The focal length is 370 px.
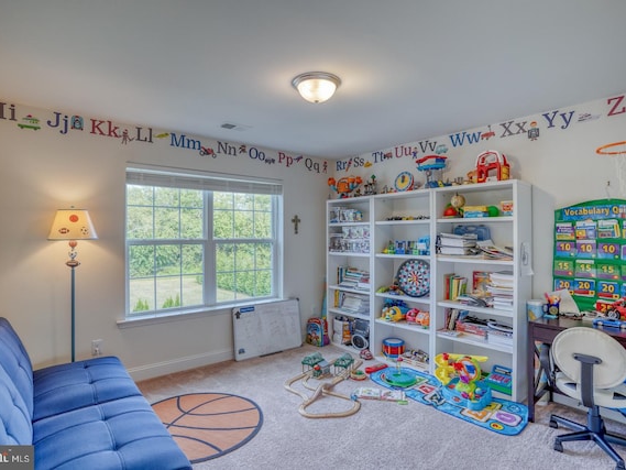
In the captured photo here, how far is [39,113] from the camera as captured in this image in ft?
9.51

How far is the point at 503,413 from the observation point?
8.95 ft

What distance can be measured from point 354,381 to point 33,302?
8.99ft

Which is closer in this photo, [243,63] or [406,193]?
[243,63]

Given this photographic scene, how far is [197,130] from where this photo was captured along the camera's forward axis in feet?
11.4

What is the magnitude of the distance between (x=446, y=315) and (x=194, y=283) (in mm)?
2501

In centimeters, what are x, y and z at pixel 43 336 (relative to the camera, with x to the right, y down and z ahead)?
(-215, 81, 294)

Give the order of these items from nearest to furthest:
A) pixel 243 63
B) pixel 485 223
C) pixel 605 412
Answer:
pixel 243 63, pixel 605 412, pixel 485 223

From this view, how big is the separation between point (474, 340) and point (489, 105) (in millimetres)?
1922

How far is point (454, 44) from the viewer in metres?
1.94

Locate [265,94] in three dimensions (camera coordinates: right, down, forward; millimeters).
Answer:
(-333, -989, 2597)

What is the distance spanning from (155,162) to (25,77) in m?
1.21

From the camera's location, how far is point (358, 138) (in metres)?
3.75

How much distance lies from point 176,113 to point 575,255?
3318 mm

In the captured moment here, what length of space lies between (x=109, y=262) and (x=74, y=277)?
0.30m

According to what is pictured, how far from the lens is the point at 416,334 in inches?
156

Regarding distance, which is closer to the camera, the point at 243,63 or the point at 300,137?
the point at 243,63

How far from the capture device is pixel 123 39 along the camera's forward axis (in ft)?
6.15

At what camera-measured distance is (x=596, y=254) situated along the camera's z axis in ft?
8.93

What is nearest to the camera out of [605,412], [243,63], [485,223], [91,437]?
[91,437]

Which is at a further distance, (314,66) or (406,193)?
(406,193)

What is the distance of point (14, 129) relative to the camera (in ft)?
9.21

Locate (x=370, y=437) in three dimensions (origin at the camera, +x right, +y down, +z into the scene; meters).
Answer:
(0.38, 1.33, 2.44)
